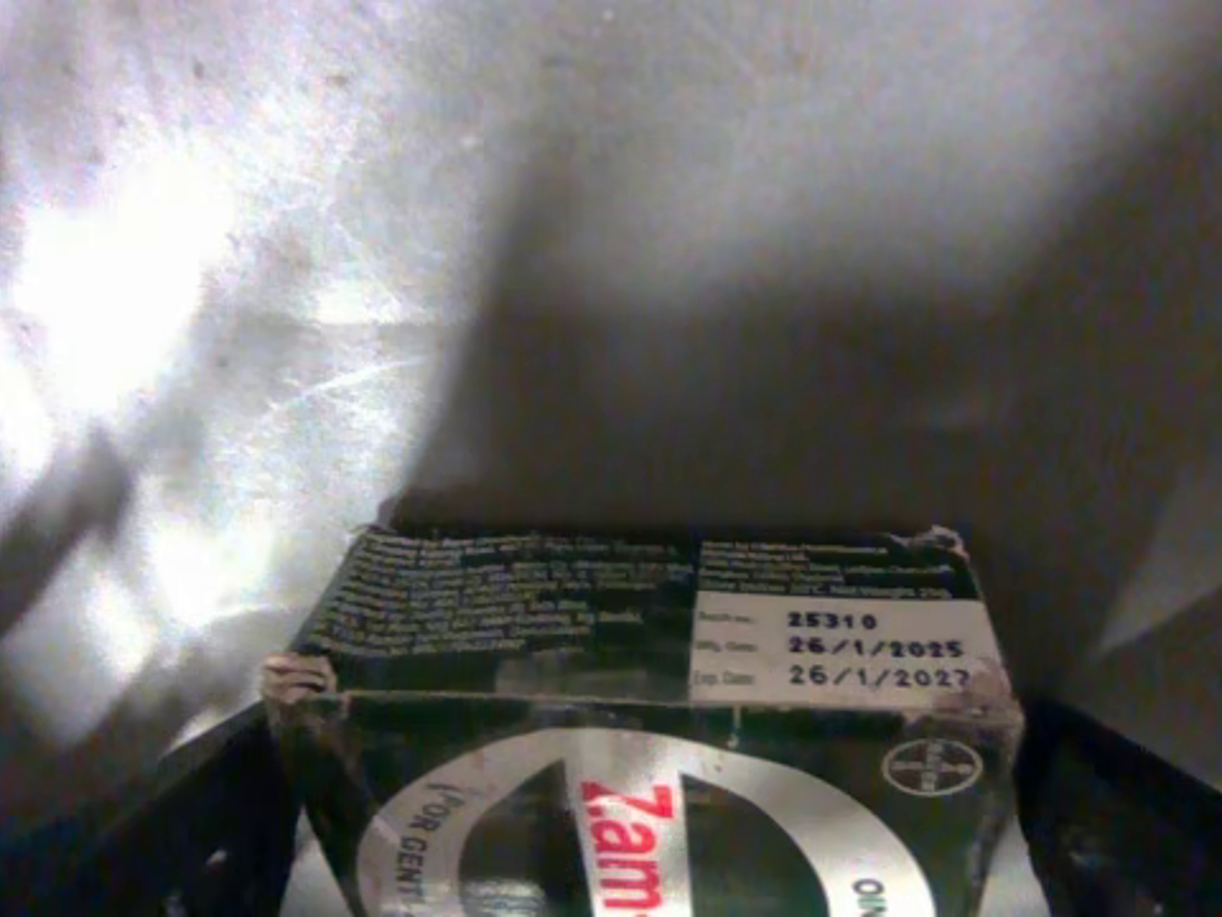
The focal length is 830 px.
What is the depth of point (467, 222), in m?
0.071
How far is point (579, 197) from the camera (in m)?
0.069
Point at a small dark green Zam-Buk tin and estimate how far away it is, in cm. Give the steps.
Position in the image: (614, 724)
Edge pixels: (273, 723), (1022, 723)
Apparent size = 1022 − 273 = 749 px
Actual size ≈ 6.0 cm
Depth = focal length × actual size / apparent size = 830 × 6.0 / 749 = 6.6 cm
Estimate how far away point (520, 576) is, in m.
0.079
